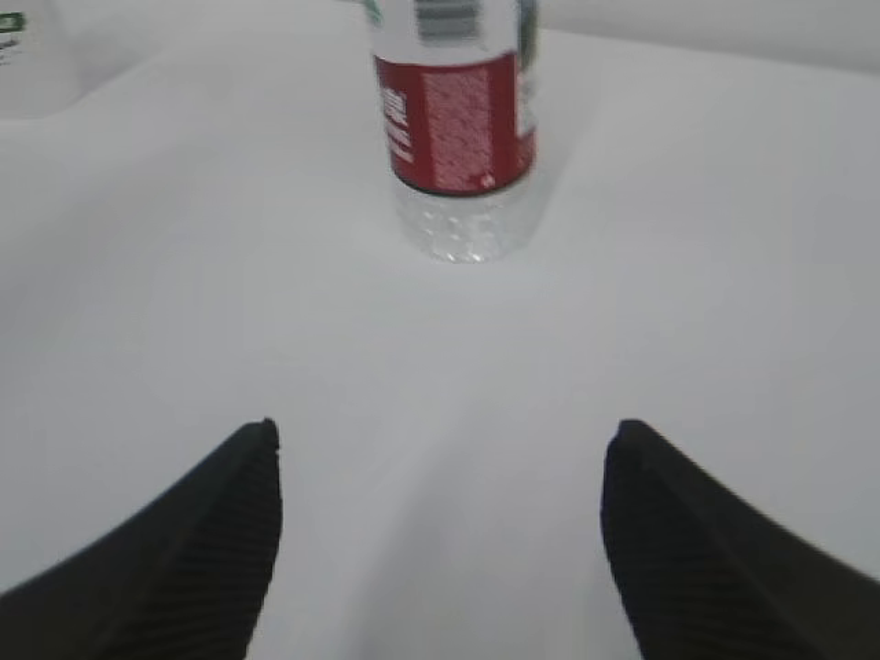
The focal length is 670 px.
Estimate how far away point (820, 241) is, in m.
0.285
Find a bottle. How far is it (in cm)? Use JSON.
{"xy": [454, 58], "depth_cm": 22.9}
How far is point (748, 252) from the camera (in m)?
0.283
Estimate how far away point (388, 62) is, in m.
0.239
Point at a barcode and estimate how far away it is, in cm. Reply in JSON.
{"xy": [447, 21], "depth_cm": 22.0}
